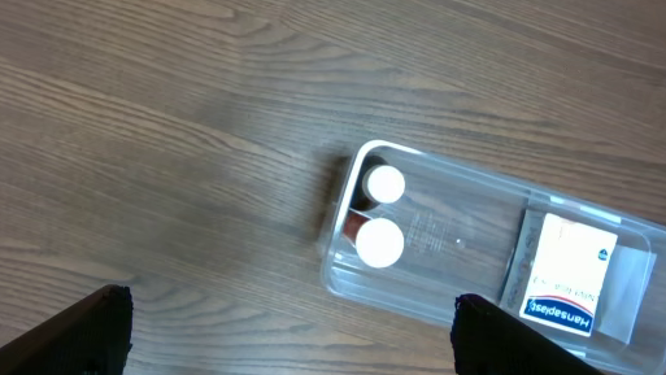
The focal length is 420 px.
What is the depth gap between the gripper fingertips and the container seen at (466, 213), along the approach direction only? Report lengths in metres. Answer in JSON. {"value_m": 0.310}
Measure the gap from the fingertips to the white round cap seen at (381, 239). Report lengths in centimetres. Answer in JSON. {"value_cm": 21.2}
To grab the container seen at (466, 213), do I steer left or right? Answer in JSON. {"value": "right"}
